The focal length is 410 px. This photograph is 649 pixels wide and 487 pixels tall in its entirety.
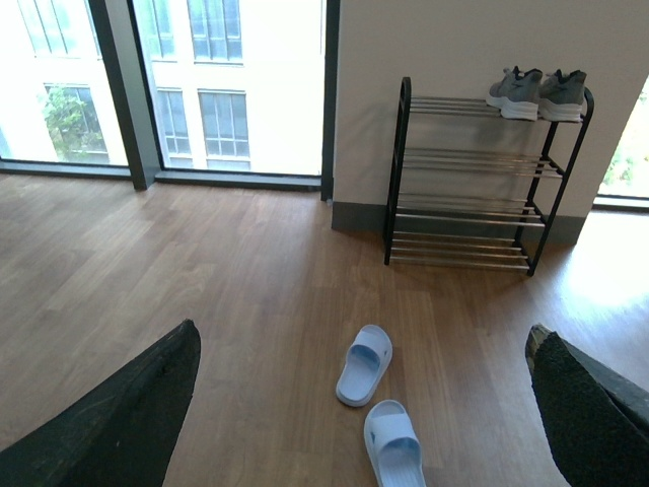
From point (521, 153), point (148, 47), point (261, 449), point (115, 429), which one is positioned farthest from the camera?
point (148, 47)

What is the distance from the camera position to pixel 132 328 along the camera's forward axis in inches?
37.50

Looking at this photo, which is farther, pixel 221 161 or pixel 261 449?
pixel 221 161

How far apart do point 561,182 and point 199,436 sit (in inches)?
42.47

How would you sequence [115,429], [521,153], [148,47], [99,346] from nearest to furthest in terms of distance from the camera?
1. [115,429]
2. [99,346]
3. [521,153]
4. [148,47]

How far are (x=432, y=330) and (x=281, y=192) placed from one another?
2.966 ft

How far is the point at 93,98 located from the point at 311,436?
5.682 ft

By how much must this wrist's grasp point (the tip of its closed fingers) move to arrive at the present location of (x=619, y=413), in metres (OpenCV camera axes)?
(0.044, 0.008, -0.030)

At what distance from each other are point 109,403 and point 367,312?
0.955 meters

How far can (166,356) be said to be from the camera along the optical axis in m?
0.084

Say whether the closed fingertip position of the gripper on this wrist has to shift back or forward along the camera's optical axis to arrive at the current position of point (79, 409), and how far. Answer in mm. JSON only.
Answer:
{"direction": "back", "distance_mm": 32}

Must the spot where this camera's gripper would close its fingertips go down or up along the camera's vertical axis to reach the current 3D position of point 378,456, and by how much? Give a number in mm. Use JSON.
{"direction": "down", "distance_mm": 314}

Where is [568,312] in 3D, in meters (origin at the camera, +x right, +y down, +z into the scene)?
(0.614, 0.161, 1.010)

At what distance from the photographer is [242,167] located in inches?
75.53

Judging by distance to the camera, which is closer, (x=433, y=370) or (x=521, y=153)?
(x=433, y=370)

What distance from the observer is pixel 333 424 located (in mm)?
744

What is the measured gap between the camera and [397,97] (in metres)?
1.109

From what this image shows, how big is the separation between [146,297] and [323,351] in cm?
50.1

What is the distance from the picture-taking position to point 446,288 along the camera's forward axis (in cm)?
109.4

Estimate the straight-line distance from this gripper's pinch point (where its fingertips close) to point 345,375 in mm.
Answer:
740

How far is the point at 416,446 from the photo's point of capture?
658 millimetres

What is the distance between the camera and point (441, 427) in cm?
73.9

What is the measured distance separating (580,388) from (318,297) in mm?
983

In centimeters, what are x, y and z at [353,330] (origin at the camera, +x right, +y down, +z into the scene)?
(6.8, 19.1, 95.1)

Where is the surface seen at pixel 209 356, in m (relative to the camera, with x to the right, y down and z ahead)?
(-0.249, 0.234, 0.878)

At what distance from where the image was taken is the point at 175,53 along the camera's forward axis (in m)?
1.682

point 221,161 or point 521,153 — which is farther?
point 221,161
